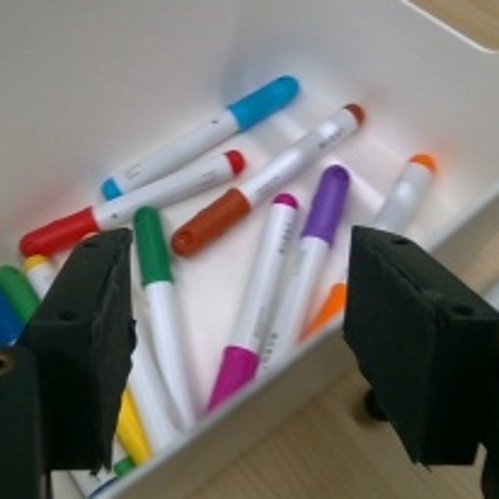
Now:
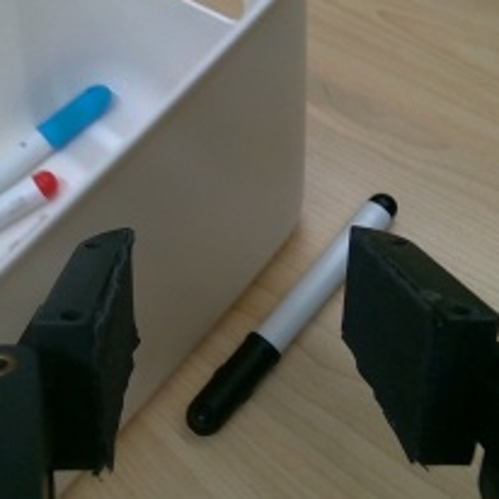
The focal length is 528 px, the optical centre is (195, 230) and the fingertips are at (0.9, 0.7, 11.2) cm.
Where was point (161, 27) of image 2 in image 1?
[384, 37]
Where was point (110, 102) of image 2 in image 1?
[296, 94]
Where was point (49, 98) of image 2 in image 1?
[239, 81]
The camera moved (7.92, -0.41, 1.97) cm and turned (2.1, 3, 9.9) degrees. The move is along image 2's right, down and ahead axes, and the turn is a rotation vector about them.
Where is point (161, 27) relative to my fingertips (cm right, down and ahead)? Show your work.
Match in image 1: (384, 37)
Lens distortion: small
Without the rotation = (384, 37) rotated by (-2.1, -3, -9.9) degrees = (318, 35)
Disparity in x = 318 - 161 = 157 px
Pixels from centre = 318 - 195 = 123 px
Depth = (focal length * move right - pixels from centre * move ahead) / disparity = (528 * 7.92 - 123 * 1.97) / 157 = (4181.76 - 242.31) / 157 = 3939.45 / 157 = 25.1 cm
Right of the camera = (x - centre x) * depth / focal length = (161 - 195) * 25.1 / 528 = -1.6 cm
Down from the camera = (y - centre y) * depth / focal length = (27 - 230) * 25.1 / 528 = -9.7 cm
Offset = (right, down, depth) - fingertips = (-1.6, -9.7, 25.1) - (0.9, 0.7, 11.2) = (-2.5, -10.4, 13.9) cm
Between the fingers? no
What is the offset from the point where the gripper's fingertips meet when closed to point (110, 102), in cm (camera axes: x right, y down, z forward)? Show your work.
Match in image 1: (296, 94)
Lens distortion: small
Without the rotation = (296, 94) rotated by (-2.1, -3, -9.9) degrees = (244, 103)
Disparity in x = 244 - 110 = 134 px
Pixels from centre = 244 - 195 = 49 px
Depth = (focal length * move right - pixels from centre * move ahead) / disparity = (528 * 7.92 - 49 * 1.97) / 134 = (4181.76 - 96.53) / 134 = 4085.23 / 134 = 30.5 cm
Right of the camera = (x - centre x) * depth / focal length = (110 - 195) * 30.5 / 528 = -4.9 cm
Down from the camera = (y - centre y) * depth / focal length = (102 - 230) * 30.5 / 528 = -7.4 cm
Offset = (right, down, depth) - fingertips = (-4.9, -7.4, 30.5) - (0.9, 0.7, 11.2) = (-5.8, -8.1, 19.3) cm
Between the fingers? no
